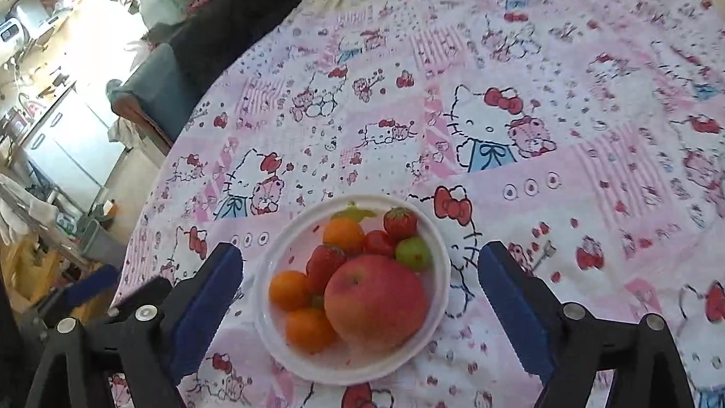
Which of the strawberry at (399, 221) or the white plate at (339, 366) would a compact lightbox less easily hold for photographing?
the white plate

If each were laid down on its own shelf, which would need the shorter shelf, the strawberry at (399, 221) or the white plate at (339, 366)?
the strawberry

